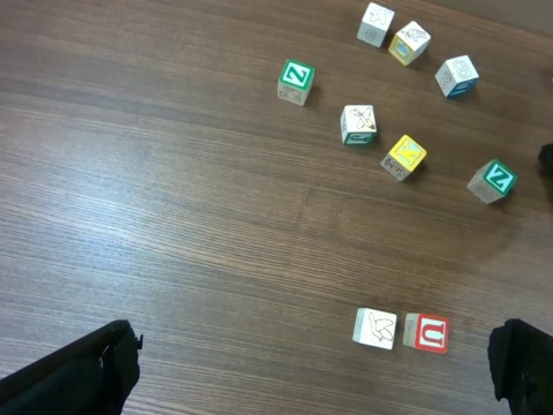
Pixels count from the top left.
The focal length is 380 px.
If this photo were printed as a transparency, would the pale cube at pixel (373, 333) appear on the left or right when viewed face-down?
left
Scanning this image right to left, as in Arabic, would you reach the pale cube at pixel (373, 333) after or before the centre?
before
